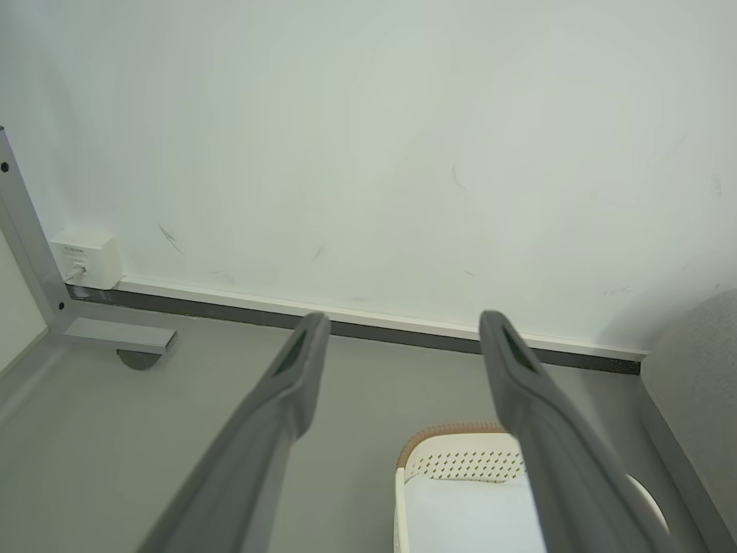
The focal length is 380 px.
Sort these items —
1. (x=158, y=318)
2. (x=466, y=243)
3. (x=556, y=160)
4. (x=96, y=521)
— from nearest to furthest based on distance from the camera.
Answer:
(x=96, y=521), (x=556, y=160), (x=466, y=243), (x=158, y=318)

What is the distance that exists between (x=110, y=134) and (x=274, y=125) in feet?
0.848

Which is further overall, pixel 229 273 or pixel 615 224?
pixel 229 273

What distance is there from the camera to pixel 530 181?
595 millimetres

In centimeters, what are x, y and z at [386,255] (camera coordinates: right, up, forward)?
(3.4, 3.9, 69.0)

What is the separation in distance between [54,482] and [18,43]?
0.611 metres

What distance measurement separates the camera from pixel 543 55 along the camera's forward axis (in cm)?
49.8

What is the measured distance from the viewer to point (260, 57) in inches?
20.89

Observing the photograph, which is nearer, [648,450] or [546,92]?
[546,92]

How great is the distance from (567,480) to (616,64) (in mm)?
628

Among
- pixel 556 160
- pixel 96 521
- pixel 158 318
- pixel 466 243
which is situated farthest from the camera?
pixel 158 318

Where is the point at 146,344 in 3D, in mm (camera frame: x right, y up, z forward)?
(-359, -110, 621)

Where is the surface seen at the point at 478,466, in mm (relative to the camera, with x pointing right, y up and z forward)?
(156, -269, 507)

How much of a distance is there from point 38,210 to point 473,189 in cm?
76.0

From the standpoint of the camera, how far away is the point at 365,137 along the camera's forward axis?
57.8cm

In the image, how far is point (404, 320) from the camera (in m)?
0.765

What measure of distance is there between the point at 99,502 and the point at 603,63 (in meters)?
0.901

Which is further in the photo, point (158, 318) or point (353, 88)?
point (158, 318)

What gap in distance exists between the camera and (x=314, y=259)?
2.320 feet

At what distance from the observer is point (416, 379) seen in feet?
2.395

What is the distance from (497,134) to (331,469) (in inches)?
22.33

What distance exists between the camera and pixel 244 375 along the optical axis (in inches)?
27.04

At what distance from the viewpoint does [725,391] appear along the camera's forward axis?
47.9cm
